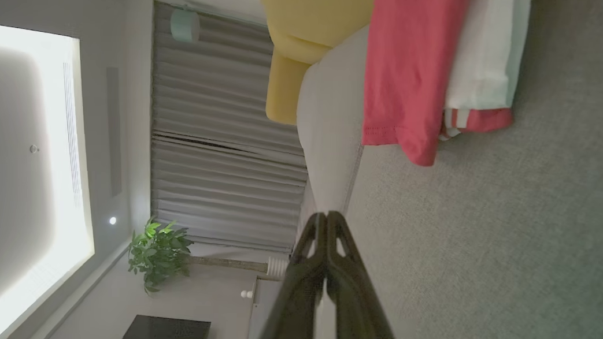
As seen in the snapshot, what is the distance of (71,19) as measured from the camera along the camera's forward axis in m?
2.604

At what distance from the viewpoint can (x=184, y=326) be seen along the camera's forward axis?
2727mm

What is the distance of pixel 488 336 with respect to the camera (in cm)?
13.2

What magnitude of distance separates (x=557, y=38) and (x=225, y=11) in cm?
352.7

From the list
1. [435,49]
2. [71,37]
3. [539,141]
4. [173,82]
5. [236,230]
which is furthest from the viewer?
[236,230]

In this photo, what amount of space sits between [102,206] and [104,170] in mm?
440

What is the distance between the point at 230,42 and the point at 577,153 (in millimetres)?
3816

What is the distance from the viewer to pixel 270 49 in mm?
3529

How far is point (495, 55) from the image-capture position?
0.140 meters

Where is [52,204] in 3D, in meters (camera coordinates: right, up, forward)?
(-2.340, -0.329, 2.766)

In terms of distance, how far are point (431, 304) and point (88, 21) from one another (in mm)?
3626

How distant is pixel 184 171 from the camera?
3.967 m

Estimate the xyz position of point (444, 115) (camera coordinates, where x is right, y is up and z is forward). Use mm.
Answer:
(89, 34, 174)

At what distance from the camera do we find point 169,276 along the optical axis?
3.467 meters

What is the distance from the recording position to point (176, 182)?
401.2cm

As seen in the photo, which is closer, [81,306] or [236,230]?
[81,306]

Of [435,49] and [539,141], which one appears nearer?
[539,141]
